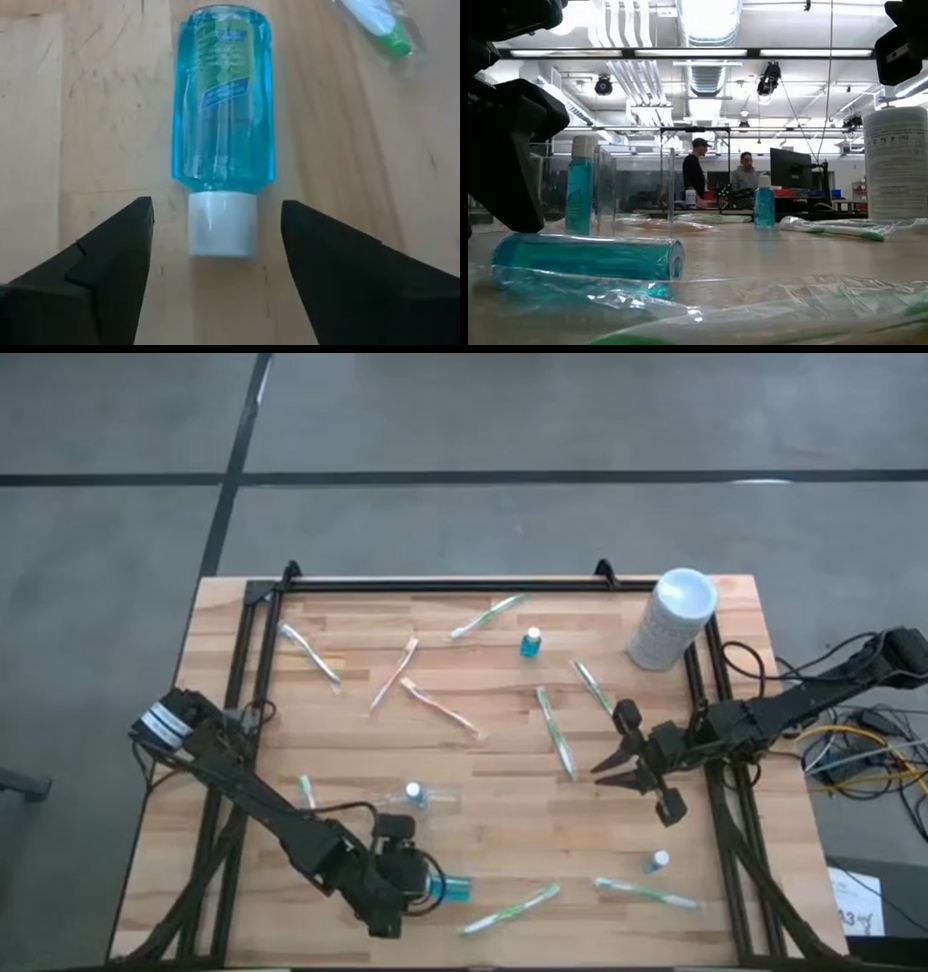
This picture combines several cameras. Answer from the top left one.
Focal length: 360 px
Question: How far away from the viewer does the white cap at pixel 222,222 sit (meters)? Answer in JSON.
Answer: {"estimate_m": 0.114}

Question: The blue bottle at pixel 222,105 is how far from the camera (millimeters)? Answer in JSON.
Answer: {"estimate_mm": 119}

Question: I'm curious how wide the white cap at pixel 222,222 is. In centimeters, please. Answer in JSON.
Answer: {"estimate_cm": 2.2}

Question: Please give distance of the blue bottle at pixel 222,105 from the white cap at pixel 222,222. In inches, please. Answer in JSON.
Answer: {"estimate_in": 1.5}

